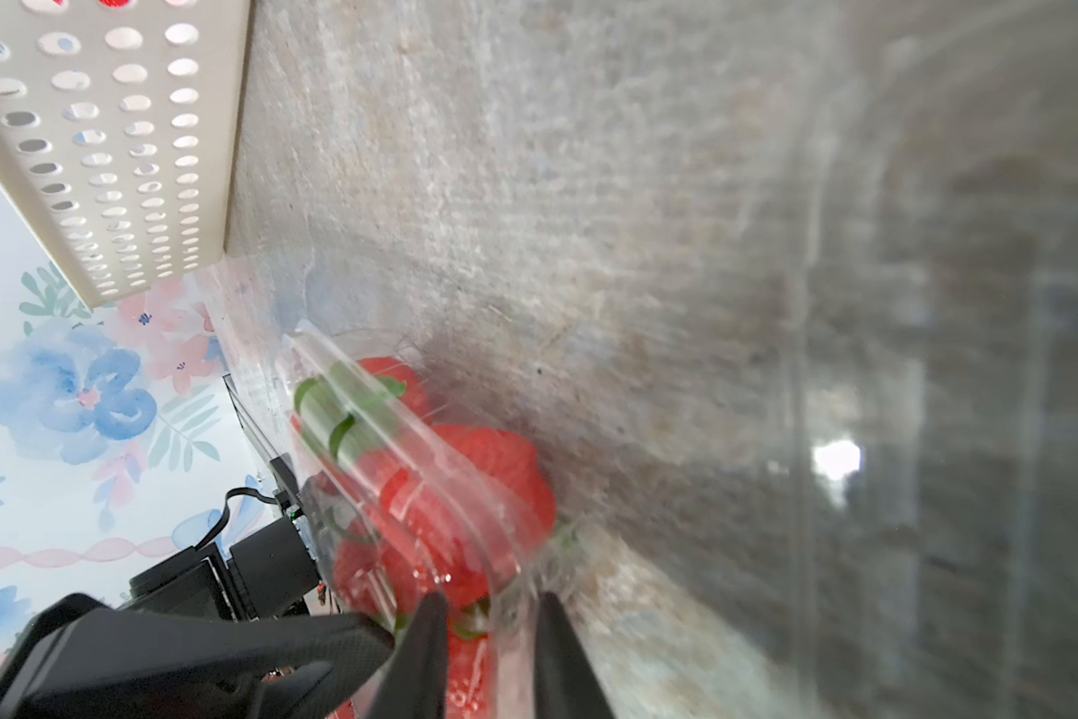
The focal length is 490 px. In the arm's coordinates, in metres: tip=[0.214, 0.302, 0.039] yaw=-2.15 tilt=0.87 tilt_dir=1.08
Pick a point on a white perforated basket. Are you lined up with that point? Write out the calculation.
White perforated basket: at (82, 79)
Going straight down, the gripper lands at: (504, 615)
Error right in the picture ≈ -0.165 m
Error up in the picture ≈ 0.081 m
Picture right, in the arm's axes = (cos(yaw), sin(yaw)) = (cos(-2.15), sin(-2.15)) = (-0.547, -0.837)
Picture up, in the arm's axes = (-sin(yaw), cos(yaw)) = (0.837, -0.547)
Move = error right * picture right + error up * picture up = -0.165 * (-0.547, -0.837) + 0.081 * (0.837, -0.547) = (0.158, 0.094) m
New position = tip + move = (0.214, 0.302) + (0.158, 0.094) = (0.372, 0.396) m
Length of the move = sqrt(0.158^2 + 0.094^2) = 0.184 m
Lined up (within 0.02 m)? 0.184 >= 0.02, so no
